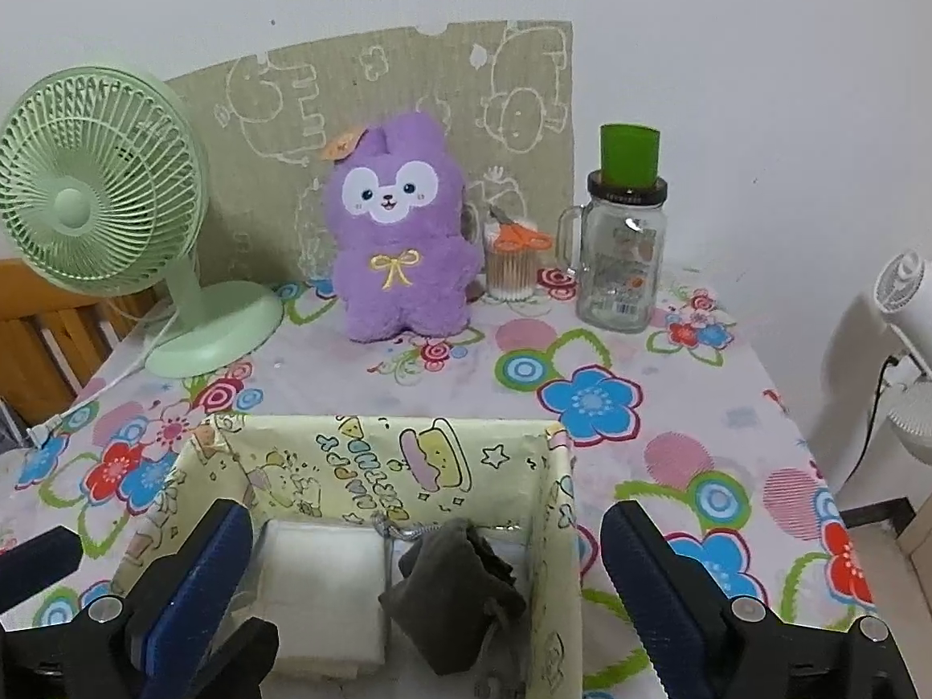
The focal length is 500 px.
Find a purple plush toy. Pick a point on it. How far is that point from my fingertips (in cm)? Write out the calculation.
Where the fingertips would meet: at (429, 509), depth ≈ 12.9 cm
Purple plush toy: at (395, 198), depth ≈ 42.7 cm
Ahead = object depth - fingertip depth = 42.7 - 12.9 = 29.8 cm
Right of the fingertips ≈ -2.8 cm
Down from the fingertips ≈ -19.4 cm
Straight-line distance = √(ahead² + right² + down²) = √(29.8² + (-2.8)² + (-19.4)²) = 35.7 cm
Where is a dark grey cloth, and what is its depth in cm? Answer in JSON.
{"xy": [458, 582], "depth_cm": 20.7}
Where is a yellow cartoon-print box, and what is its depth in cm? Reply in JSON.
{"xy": [306, 469], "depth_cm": 26.2}
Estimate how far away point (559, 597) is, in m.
0.161
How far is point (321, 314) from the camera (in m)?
0.524
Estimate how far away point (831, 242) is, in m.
0.472
